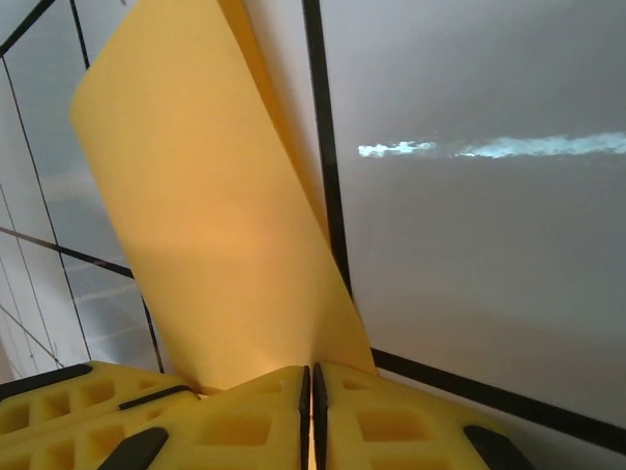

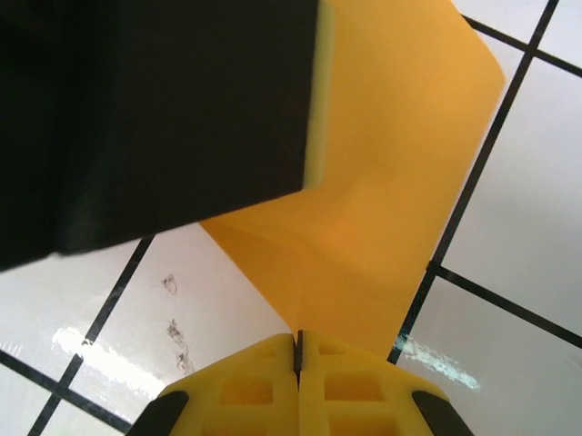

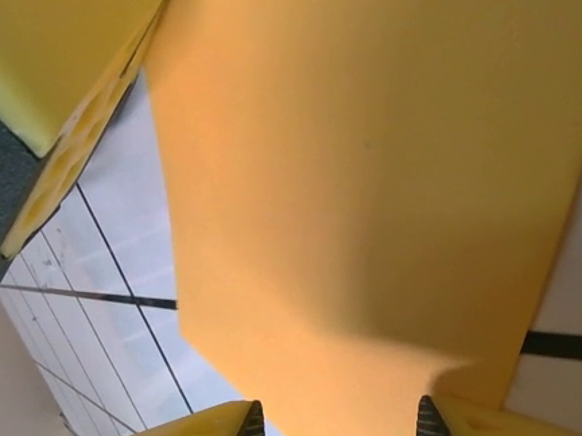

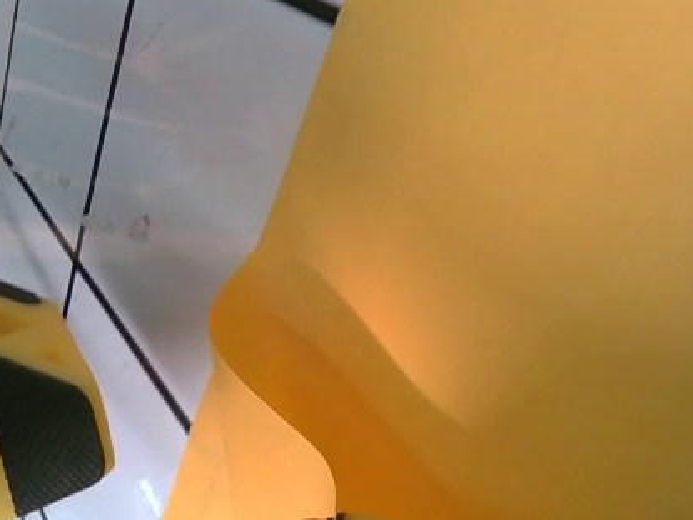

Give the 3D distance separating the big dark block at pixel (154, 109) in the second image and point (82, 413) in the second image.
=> Somewhere around 0.129 metres.
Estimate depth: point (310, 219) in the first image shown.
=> Its depth is about 0.081 metres.
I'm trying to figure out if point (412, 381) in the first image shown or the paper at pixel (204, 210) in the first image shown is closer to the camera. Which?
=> Closer: point (412, 381) in the first image shown
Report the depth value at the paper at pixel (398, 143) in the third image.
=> 0.075 metres, roughly.
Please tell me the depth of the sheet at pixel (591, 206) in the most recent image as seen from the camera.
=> Looks like 0.088 metres.
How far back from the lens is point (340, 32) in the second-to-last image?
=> It's 0.074 metres away.
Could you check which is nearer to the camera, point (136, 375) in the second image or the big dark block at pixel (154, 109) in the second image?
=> The nearer one is the big dark block at pixel (154, 109) in the second image.
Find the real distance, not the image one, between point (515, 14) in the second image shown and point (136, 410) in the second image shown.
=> Roughly 0.215 metres.
